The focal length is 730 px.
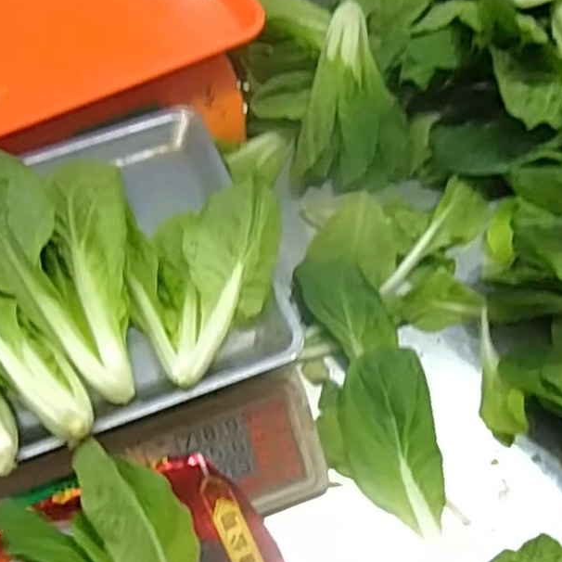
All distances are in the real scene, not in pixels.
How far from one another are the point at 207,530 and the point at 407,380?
19.5cm

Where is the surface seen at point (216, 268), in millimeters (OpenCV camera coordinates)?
(-45, -6, 522)

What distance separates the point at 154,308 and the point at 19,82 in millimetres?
252

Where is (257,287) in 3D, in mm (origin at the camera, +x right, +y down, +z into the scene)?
(-17, 7, 519)

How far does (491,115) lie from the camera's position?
0.683 m

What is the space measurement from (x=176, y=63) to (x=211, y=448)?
0.333 metres

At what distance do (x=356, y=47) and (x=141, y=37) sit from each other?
0.203 metres

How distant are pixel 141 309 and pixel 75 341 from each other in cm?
5.3

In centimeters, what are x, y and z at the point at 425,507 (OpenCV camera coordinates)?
(11.2, 17.7, 54.8)

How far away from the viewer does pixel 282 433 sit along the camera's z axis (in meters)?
0.530

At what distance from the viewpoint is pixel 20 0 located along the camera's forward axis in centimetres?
68.3

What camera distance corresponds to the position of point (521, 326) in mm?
632

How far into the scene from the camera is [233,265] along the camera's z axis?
52.3 centimetres

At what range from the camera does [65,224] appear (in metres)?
0.540

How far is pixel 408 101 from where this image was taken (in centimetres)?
71.3

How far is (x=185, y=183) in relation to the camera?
59.6cm

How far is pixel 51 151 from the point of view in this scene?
23.19 inches

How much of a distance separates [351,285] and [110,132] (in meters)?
0.233
